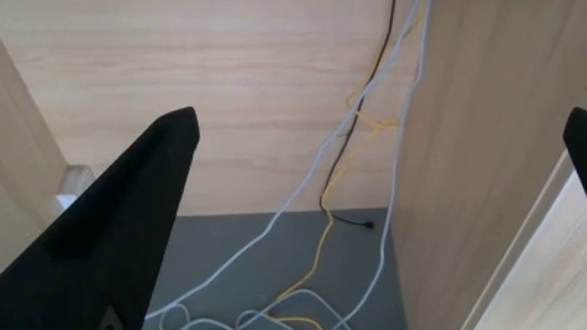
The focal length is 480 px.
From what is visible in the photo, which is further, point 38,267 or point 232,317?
point 232,317

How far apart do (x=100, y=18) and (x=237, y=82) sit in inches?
9.37

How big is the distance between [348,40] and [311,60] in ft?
0.25

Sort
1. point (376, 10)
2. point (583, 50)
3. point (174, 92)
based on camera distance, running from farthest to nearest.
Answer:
point (174, 92), point (376, 10), point (583, 50)

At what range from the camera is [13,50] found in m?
0.83

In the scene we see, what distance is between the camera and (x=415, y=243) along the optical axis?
90.6 centimetres

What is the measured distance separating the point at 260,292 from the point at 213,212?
233mm

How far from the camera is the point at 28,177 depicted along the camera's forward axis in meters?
0.89

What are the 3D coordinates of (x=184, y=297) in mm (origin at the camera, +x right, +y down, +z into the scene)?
(-226, 281, 1068)

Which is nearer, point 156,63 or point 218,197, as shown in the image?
point 156,63

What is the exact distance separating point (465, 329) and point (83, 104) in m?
0.76

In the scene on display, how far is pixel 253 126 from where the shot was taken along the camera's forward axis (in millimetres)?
964

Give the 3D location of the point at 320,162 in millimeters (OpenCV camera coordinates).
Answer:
(60, -2, 1038)

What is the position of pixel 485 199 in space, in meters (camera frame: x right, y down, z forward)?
(0.234, 0.043, 0.568)

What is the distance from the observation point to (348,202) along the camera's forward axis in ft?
3.73

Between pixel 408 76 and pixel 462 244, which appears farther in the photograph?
pixel 408 76

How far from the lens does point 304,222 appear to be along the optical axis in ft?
3.74

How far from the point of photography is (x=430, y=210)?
2.615ft

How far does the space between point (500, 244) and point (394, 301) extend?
0.54m

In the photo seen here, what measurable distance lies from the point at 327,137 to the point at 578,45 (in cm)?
63.4

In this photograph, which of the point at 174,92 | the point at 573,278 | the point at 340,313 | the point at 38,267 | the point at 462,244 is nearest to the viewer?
the point at 38,267

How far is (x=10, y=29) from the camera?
2.628 ft

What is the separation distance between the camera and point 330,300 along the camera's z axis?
1044 mm
